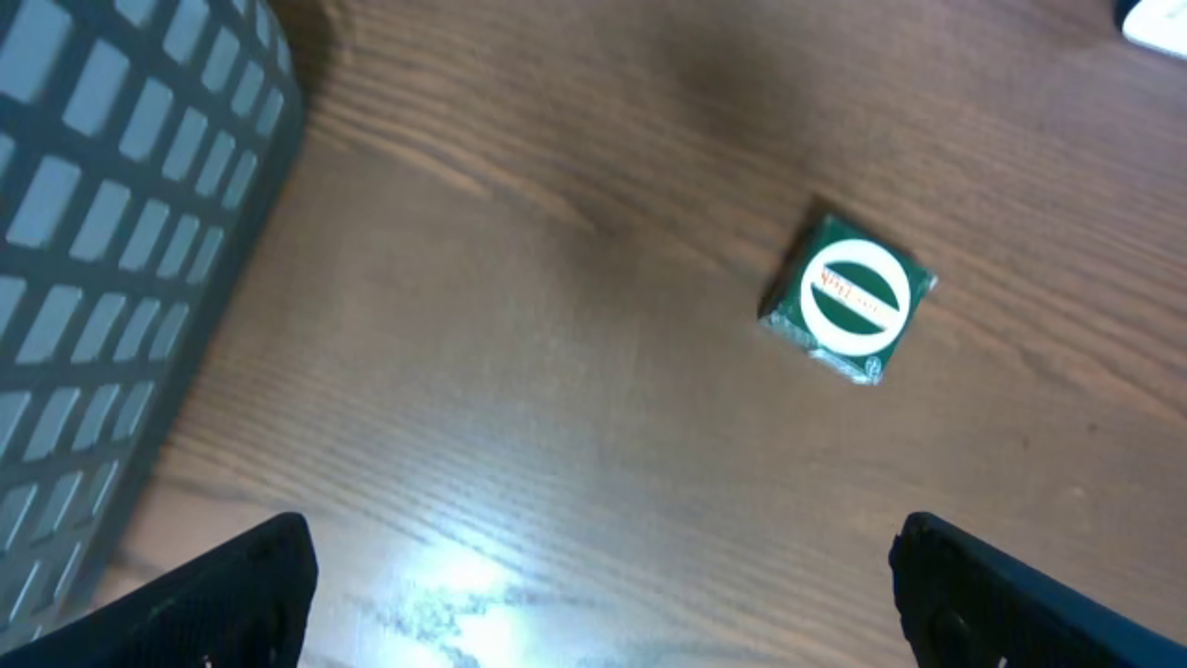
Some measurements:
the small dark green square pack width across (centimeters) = 6.4
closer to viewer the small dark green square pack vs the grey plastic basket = grey plastic basket
